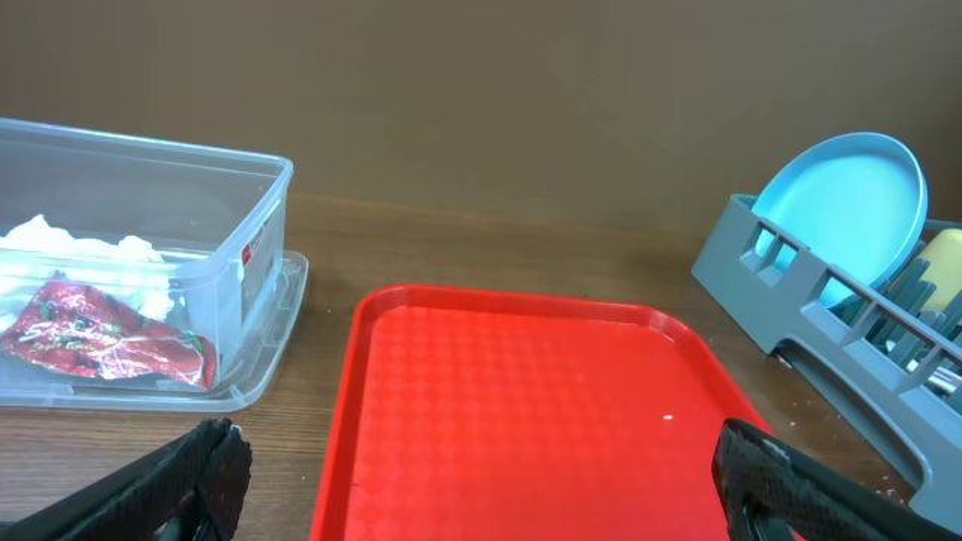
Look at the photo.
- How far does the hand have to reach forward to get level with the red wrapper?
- To be level with the red wrapper, the gripper must still advance 0.165 m.
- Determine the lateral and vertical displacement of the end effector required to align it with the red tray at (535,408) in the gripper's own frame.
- In the gripper's own frame, pointing the fingers straight at the red tray at (535,408) calls for a shift of 0.038 m to the right and 0.167 m down.
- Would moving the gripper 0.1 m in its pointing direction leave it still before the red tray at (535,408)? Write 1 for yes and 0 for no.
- 1
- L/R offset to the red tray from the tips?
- The left-right offset of the red tray with respect to the end effector is 0.038 m to the right.
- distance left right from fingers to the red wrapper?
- The arm's lateral step to align the jaws with the red wrapper is 0.234 m to the left.
